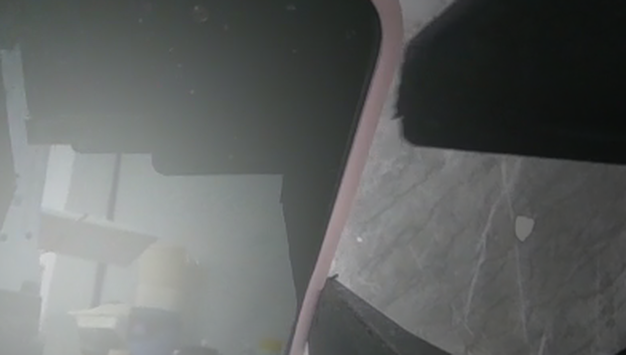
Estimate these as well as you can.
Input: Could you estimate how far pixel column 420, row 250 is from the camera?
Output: 11.3 inches.
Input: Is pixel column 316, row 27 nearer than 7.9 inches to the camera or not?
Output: Yes.
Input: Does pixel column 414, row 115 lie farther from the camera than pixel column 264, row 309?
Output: No.
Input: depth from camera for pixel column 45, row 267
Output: 4.7 inches.
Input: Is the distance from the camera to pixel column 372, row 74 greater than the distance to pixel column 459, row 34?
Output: Yes.
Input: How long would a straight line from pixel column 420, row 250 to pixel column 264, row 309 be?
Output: 6.3 inches.
